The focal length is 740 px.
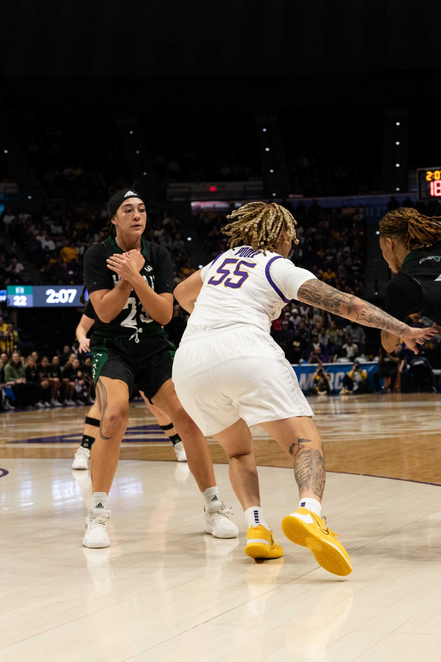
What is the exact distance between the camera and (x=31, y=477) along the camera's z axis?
21.6 ft

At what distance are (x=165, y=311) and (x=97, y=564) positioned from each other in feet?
4.62

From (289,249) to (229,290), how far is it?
493mm

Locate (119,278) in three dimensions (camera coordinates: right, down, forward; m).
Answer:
(-0.59, -0.31, 4.31)

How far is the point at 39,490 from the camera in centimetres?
592

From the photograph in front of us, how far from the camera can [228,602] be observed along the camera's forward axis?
2871 mm

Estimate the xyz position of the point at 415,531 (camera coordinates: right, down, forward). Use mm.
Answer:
(1063, 1089, 4004)

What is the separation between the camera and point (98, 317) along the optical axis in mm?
4227

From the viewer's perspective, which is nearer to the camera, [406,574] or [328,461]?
[406,574]

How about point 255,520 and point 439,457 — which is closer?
point 255,520

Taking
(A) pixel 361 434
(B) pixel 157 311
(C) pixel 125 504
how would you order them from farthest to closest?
1. (A) pixel 361 434
2. (C) pixel 125 504
3. (B) pixel 157 311

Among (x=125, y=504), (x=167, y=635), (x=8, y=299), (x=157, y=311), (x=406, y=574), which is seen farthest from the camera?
(x=8, y=299)

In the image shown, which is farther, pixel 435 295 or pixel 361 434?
pixel 361 434

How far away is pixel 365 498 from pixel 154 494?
5.14ft

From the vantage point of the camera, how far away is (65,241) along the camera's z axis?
24391 mm

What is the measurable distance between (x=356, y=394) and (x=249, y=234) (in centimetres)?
1473

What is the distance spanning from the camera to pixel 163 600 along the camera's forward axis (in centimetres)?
295

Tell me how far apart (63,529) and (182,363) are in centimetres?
162

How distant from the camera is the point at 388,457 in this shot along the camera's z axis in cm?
711

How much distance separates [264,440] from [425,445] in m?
2.15

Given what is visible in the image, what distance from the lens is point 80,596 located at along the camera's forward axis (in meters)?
3.05

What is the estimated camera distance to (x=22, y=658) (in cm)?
233

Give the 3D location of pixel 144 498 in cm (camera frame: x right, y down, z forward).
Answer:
(-56, 123, 540)
